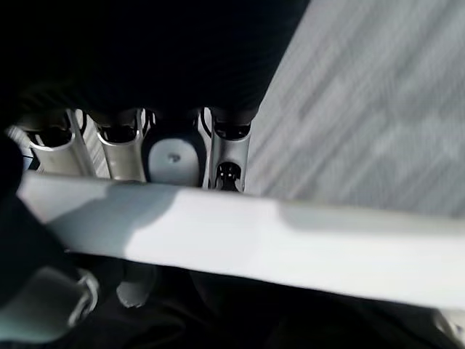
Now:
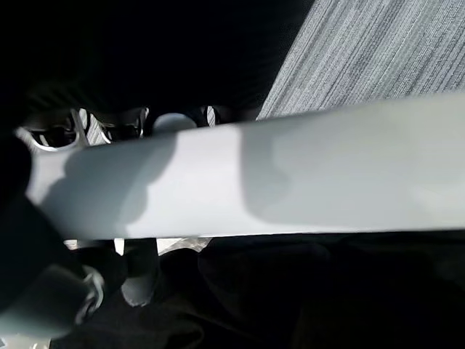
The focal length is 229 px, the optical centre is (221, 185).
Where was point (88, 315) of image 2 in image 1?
on the gripper
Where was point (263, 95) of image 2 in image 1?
on the gripper
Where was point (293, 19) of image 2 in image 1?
on the gripper
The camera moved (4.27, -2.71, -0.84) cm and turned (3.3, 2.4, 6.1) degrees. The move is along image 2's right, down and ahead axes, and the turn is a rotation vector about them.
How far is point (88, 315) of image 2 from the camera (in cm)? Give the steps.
In image 1: it moves with the camera, so can't triangulate
Depth by eye: about 7.1 cm
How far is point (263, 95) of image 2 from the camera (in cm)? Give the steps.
In image 1: it moves with the camera, so can't triangulate
Depth by eye: about 7.1 cm
